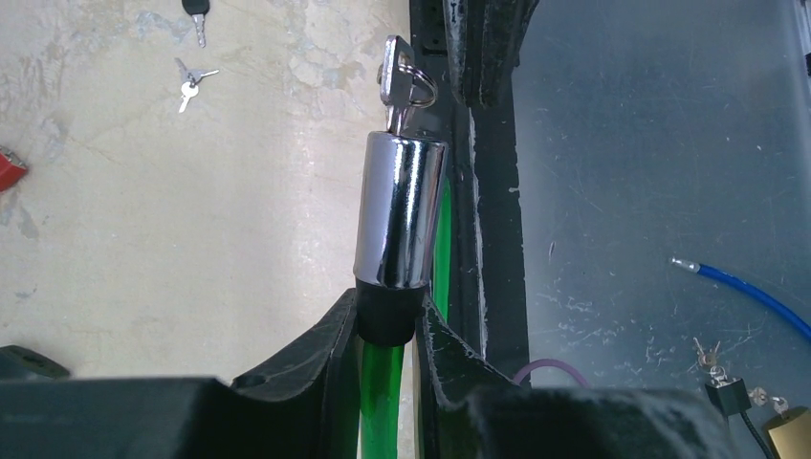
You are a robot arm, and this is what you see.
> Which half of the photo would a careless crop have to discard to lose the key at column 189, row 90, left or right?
Left
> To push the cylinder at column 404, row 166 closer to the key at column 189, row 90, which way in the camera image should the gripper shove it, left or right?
Left
